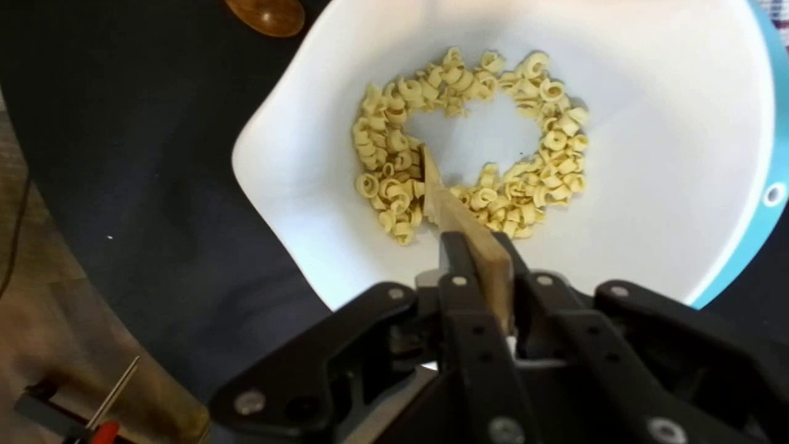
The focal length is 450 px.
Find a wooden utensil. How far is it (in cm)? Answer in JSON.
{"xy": [280, 20], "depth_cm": 36.3}
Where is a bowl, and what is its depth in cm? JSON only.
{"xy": [669, 63], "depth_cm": 29.0}
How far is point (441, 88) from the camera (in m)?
0.38
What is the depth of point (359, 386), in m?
0.11
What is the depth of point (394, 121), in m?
0.36
